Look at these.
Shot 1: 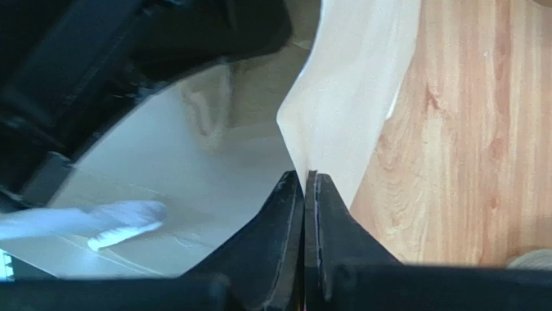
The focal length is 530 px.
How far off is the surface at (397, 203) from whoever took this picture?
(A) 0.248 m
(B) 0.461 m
B
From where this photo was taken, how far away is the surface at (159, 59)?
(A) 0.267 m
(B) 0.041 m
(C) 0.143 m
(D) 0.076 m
C
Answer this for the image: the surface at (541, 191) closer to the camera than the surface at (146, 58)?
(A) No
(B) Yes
A
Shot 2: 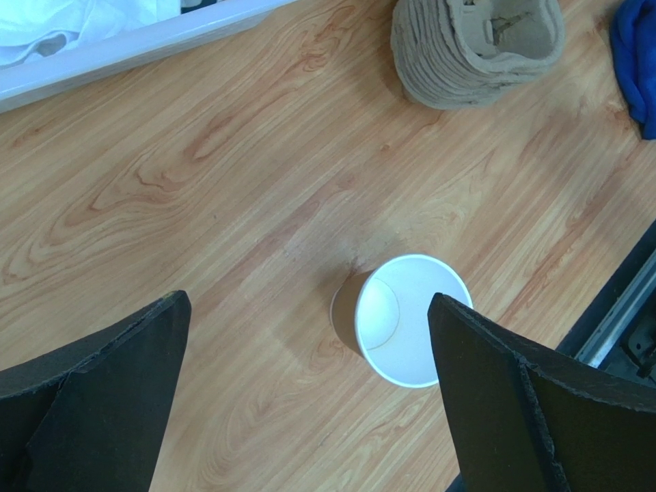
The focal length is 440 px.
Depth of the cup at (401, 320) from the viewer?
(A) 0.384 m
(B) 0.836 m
A
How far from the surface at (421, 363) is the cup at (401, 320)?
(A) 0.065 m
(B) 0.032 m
A
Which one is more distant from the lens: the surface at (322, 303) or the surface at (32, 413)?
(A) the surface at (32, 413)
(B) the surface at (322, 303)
B
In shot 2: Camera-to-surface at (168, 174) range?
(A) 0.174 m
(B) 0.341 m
B
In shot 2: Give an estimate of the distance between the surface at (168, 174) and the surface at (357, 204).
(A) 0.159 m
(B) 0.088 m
A
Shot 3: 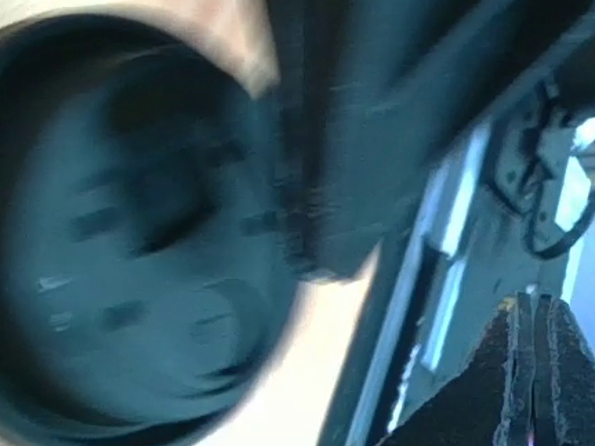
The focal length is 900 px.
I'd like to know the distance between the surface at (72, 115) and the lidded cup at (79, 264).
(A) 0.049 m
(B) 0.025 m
B
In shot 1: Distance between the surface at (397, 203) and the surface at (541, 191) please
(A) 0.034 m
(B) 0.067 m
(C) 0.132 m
C
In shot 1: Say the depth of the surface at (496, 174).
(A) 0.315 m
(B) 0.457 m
B
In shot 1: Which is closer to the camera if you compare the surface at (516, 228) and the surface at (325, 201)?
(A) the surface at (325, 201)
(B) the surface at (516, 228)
A
